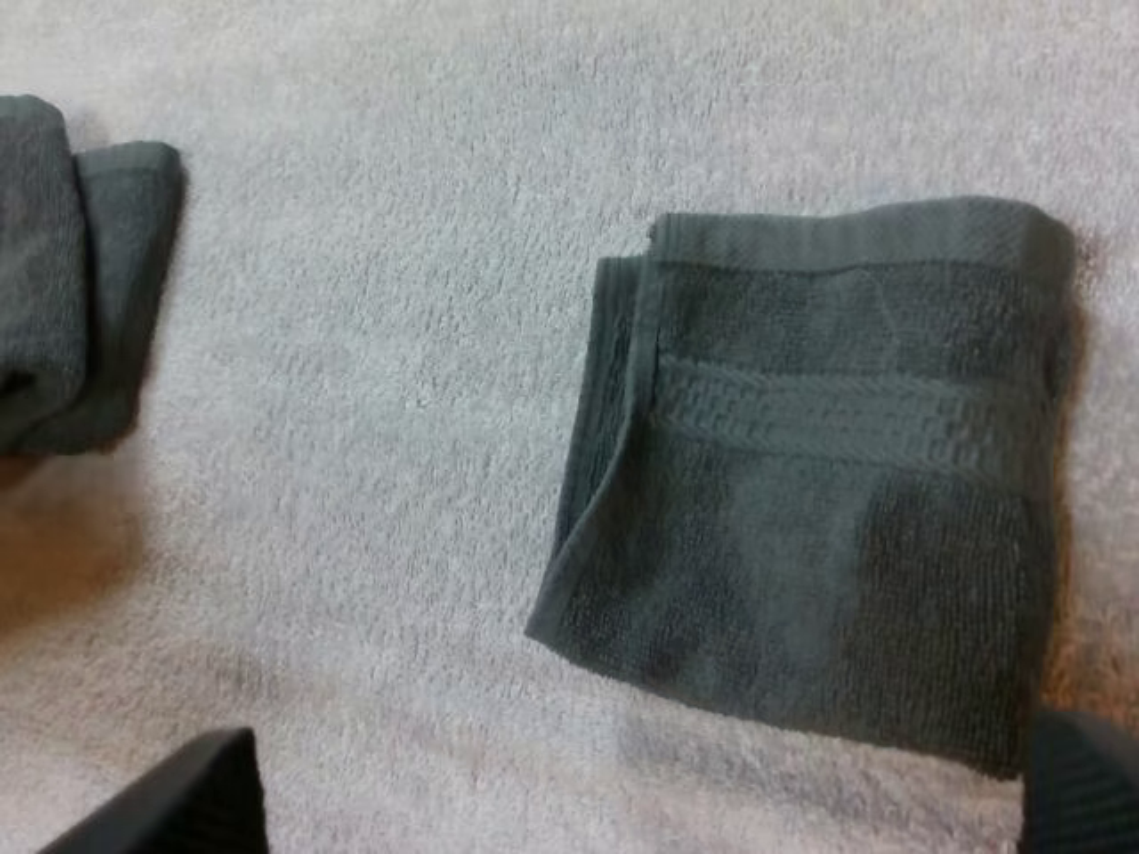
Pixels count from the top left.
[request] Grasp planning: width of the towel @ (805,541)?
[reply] 14.9 centimetres.
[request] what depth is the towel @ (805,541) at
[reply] 31.6 centimetres.
